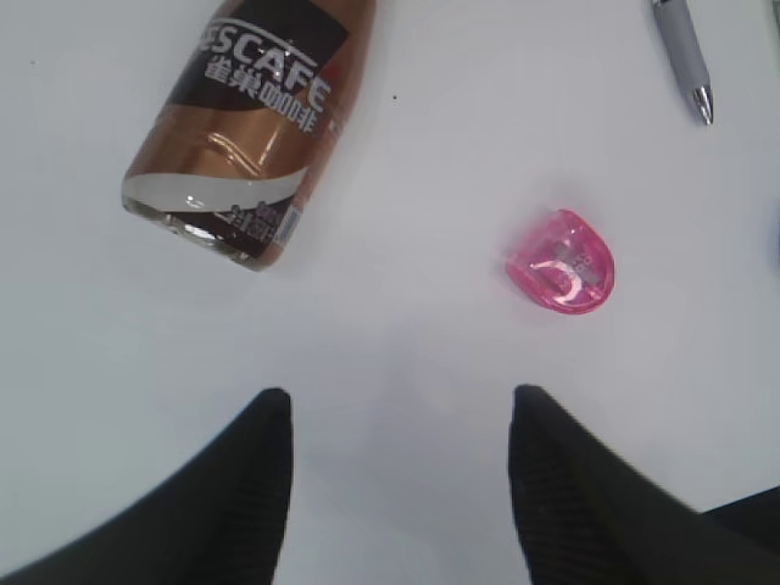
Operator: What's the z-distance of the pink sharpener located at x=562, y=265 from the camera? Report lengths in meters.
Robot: ~0.247 m
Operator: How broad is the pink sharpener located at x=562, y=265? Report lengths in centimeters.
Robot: ~4.1 cm
